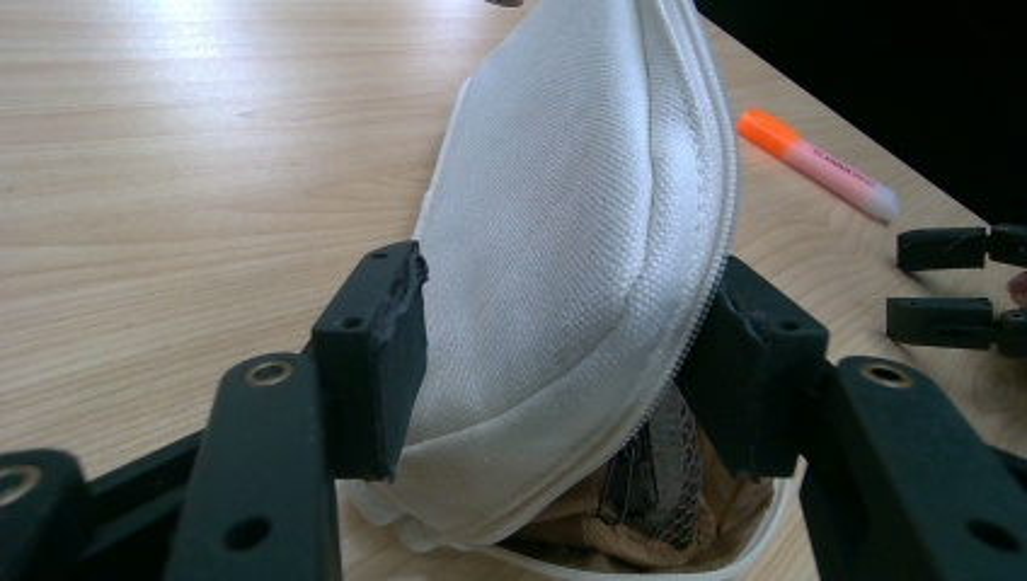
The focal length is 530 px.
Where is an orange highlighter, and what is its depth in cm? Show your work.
Position in the image: (764, 129)
Opposite edges: (744, 117), (898, 214)
Apparent span = √((898 - 744)² + (214 - 117)²) = 182 px
Real span ≈ 12.1 cm
Depth = focal length · real span / apparent span = 530 · 12.1 / 182 = 35.2 cm
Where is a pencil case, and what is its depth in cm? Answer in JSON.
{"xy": [560, 475], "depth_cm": 9.3}
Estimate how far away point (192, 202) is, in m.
0.19
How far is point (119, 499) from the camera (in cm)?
6.2
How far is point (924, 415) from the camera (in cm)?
6.3
